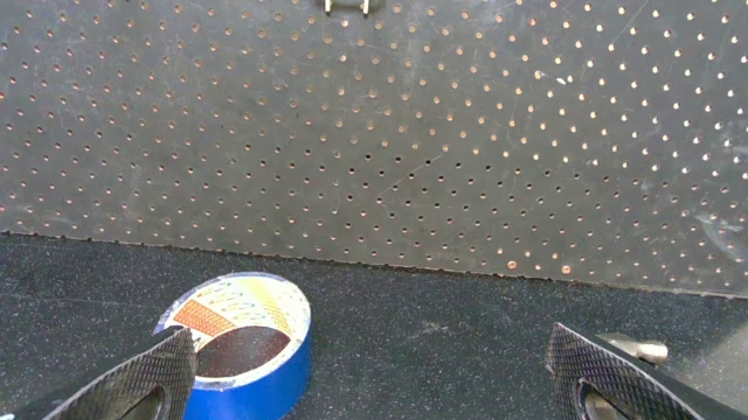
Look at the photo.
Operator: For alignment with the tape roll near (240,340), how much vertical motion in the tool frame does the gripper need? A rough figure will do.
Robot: 14 cm down
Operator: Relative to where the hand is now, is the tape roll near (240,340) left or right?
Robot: left
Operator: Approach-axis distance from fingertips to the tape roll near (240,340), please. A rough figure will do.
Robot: 13 cm
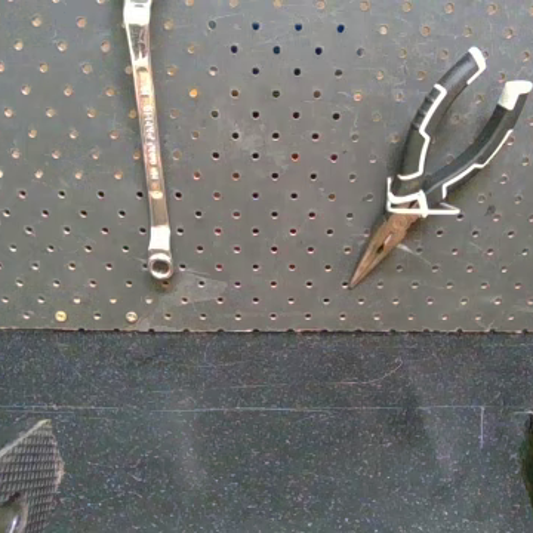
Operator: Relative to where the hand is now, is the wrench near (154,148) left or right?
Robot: left
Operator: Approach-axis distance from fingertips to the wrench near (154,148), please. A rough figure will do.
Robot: 23 cm
